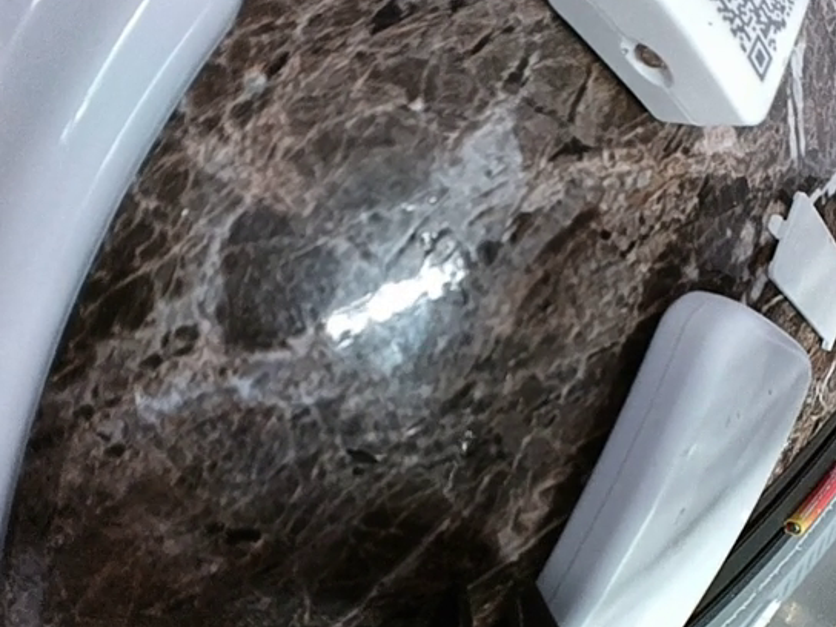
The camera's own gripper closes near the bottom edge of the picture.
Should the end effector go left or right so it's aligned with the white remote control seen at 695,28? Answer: Going by the photo, right.
